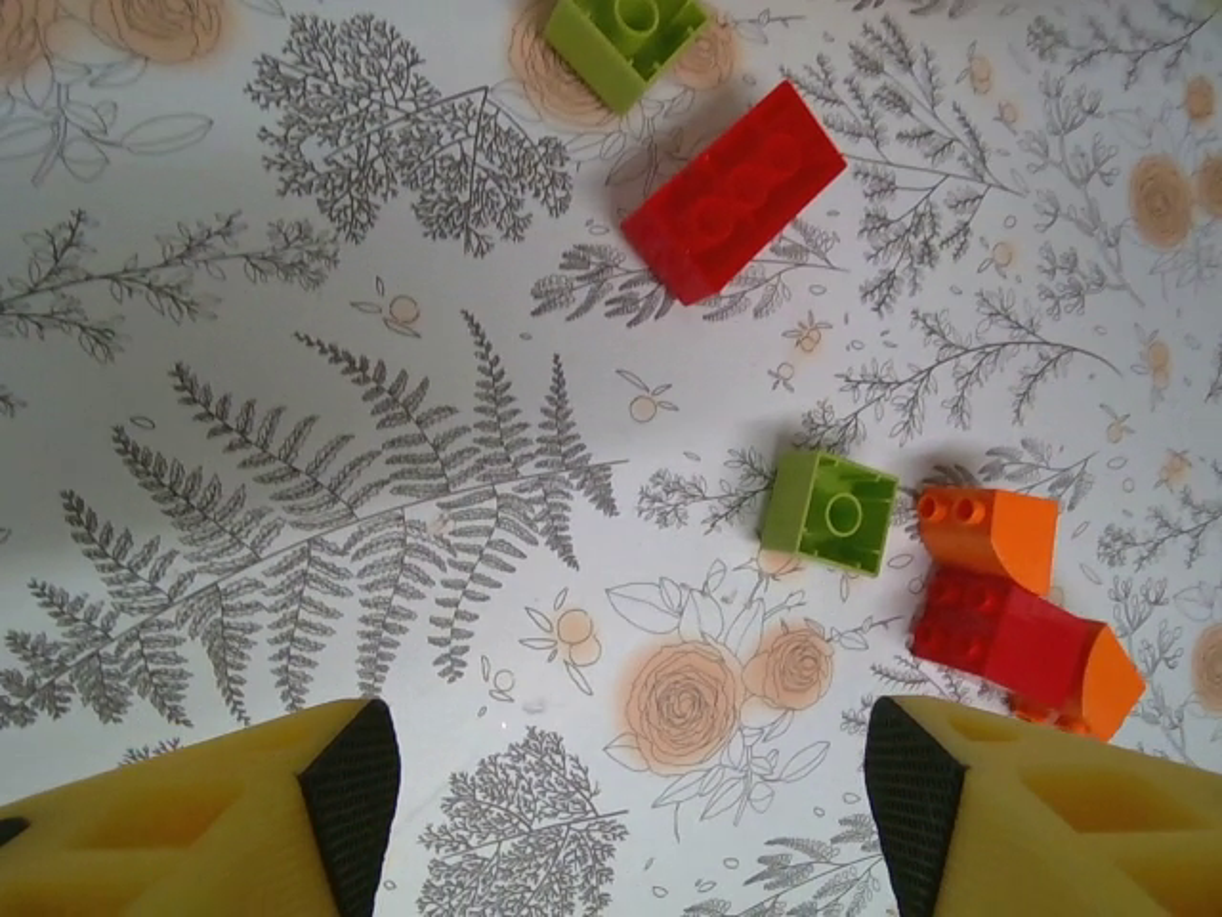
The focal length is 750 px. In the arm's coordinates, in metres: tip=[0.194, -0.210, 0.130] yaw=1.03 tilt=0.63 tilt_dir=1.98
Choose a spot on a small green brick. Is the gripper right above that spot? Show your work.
Small green brick: at (617, 42)
Where the gripper would land: (459, 608)
Error right in the picture ≈ 0.040 m
Error up in the picture ≈ 0.156 m
Picture right, in the arm's axes = (cos(yaw), sin(yaw)) = (cos(1.03), sin(1.03)) = (0.515, 0.857)
Picture up, in the arm's axes = (-sin(yaw), cos(yaw)) = (-0.857, 0.515)
Move = error right * picture right + error up * picture up = 0.040 * (0.515, 0.857) + 0.156 * (-0.857, 0.515) = (-0.113, 0.115) m
Target = tip + move = (0.194, -0.210) + (-0.113, 0.115) = (0.081, -0.095) m
Length of the move = sqrt((-0.113)^2 + 0.115^2) = 0.161 m
Lined up (within 0.02 m)? 0.161 >= 0.02, so no
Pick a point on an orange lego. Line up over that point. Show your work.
Orange lego: at (995, 533)
Where the gripper would land: (459, 608)
Error right in the picture ≈ 0.162 m
Error up in the picture ≈ 0.017 m
Picture right, in the arm's axes = (cos(yaw), sin(yaw)) = (cos(1.03), sin(1.03)) = (0.515, 0.857)
Picture up, in the arm's axes = (-sin(yaw), cos(yaw)) = (-0.857, 0.515)
Move = error right * picture right + error up * picture up = 0.162 * (0.515, 0.857) + 0.017 * (-0.857, 0.515) = (0.069, 0.148) m
Target = tip + move = (0.194, -0.210) + (0.069, 0.148) = (0.263, -0.062) m
Length of the move = sqrt(0.069^2 + 0.148^2) = 0.163 m
Lined up before moving (within 0.02 m)? 0.163 >= 0.02, so no
